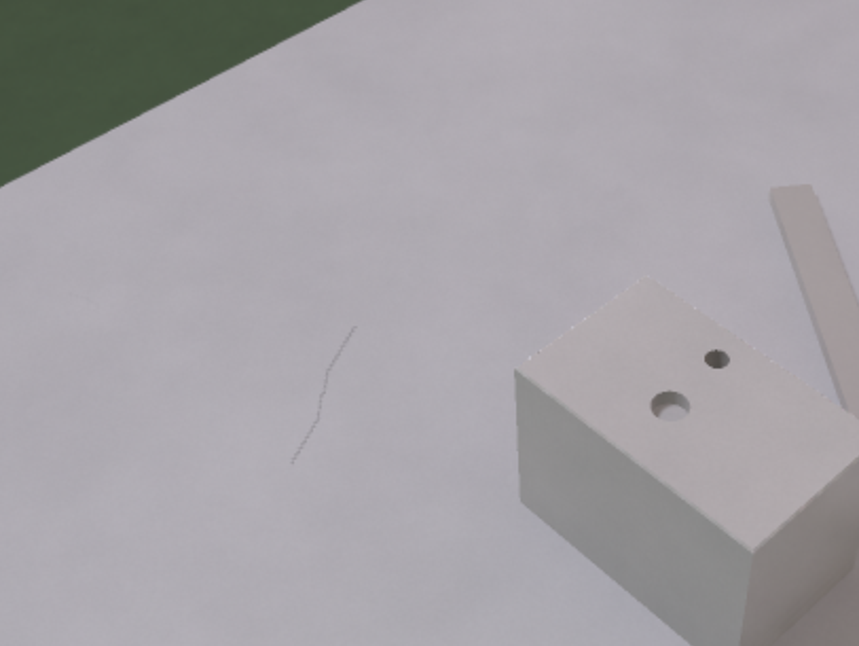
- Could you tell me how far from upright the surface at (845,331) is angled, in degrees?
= 90
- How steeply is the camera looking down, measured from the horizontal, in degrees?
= 46
